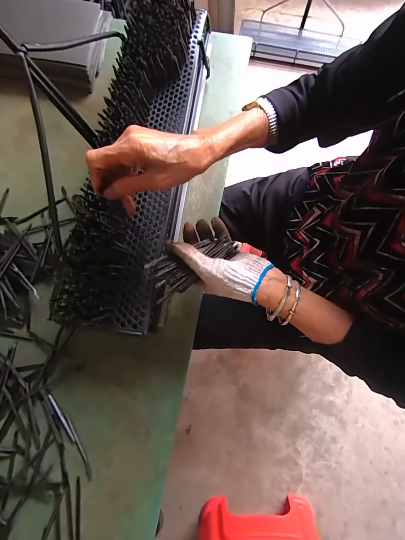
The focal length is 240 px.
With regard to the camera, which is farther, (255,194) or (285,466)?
(285,466)

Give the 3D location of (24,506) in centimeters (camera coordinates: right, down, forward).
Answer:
(-27.1, 36.1, 45.0)

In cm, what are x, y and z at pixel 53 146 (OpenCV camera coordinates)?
(-29.9, -25.9, 49.9)

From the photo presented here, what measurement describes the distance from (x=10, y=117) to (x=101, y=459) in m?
0.69

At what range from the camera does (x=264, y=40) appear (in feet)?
3.56

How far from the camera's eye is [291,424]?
998 mm

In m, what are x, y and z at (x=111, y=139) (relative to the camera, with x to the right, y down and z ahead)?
(-0.138, -0.208, 0.370)

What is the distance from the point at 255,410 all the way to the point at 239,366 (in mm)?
184

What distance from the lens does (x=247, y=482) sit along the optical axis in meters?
0.98

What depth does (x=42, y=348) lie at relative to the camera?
475 mm

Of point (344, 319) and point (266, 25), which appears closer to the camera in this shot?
point (344, 319)

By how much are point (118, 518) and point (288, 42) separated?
1760mm

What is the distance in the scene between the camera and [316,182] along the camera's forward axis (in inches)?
15.54

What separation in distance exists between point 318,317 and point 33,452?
505 mm

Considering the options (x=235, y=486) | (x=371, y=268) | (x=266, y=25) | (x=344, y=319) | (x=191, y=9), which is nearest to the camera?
(x=371, y=268)

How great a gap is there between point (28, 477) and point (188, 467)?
2.327ft

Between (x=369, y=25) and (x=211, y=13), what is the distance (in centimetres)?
82.1

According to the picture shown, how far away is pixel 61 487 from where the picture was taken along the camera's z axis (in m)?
0.45

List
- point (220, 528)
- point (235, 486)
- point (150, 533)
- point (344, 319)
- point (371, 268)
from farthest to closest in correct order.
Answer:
point (235, 486) → point (220, 528) → point (150, 533) → point (344, 319) → point (371, 268)

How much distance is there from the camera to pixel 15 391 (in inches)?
18.33

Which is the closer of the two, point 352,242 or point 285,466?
point 352,242

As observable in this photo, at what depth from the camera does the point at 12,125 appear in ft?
1.75

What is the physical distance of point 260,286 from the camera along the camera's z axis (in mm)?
296
